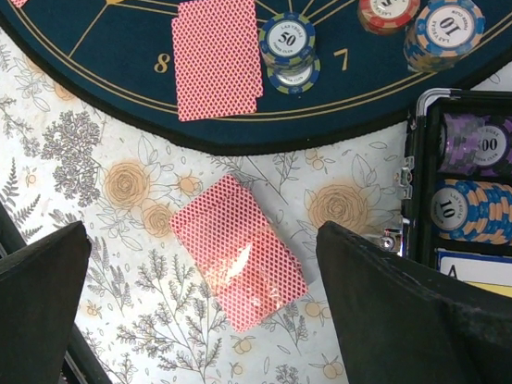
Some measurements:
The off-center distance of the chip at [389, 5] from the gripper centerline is 13 cm right.
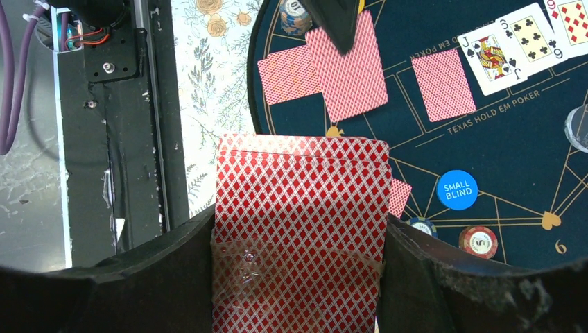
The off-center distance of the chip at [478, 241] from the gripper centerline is 22 cm right.
